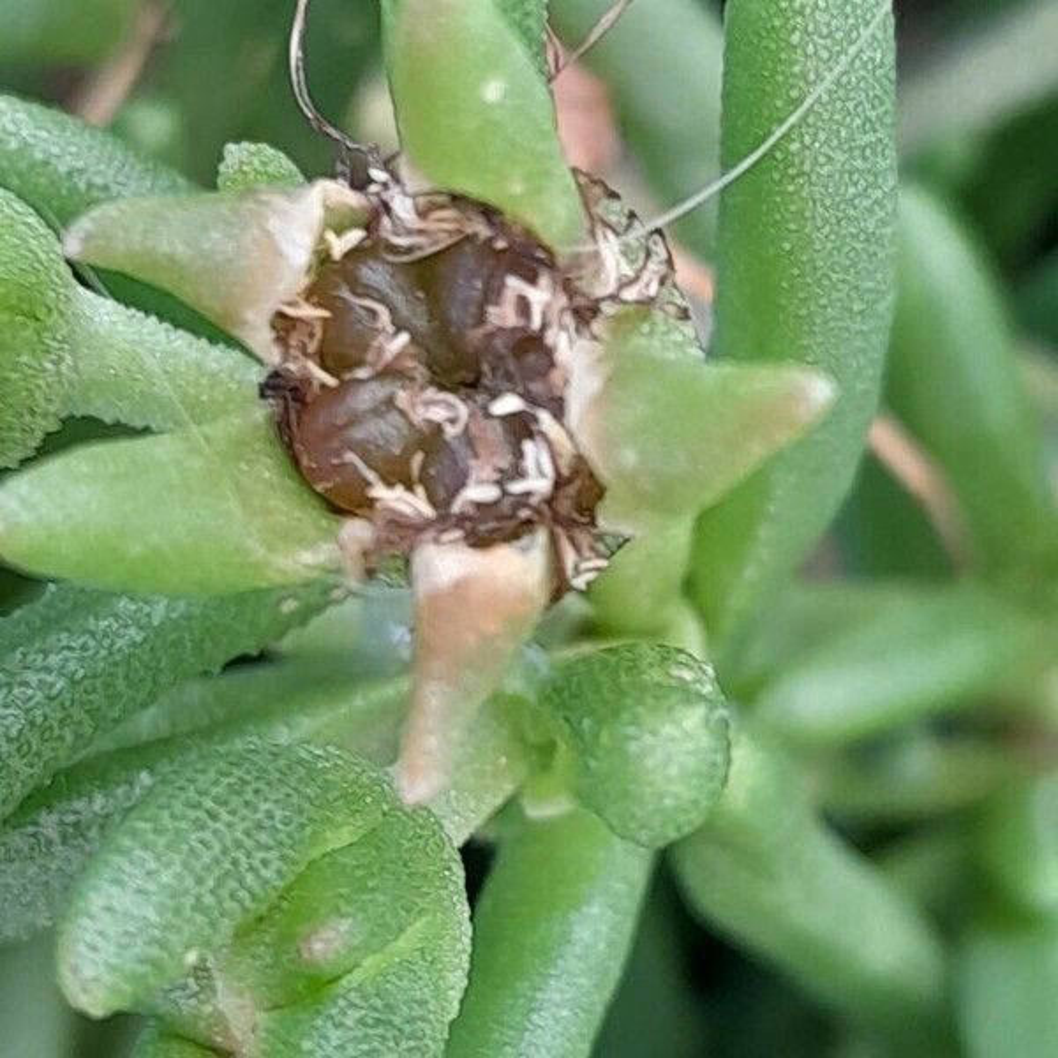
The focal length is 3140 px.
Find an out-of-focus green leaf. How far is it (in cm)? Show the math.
Position in the image: (967, 390)
Endpoints: (910, 189), (1023, 570)
Size in the image = sqrt((1023 - 910)^2 + (570 - 189)^2) = 397 px
True size: about 1.4 cm
Depth = focal length * true size / size in the image = 3140 * 1.4 / 397 = 11.1 cm
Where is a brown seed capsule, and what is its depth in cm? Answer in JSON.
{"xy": [439, 387], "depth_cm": 7.2}
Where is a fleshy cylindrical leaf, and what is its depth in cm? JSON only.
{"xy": [221, 875], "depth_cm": 7.0}
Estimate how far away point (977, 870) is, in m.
0.11
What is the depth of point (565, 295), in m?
0.07
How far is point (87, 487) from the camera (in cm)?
6.9
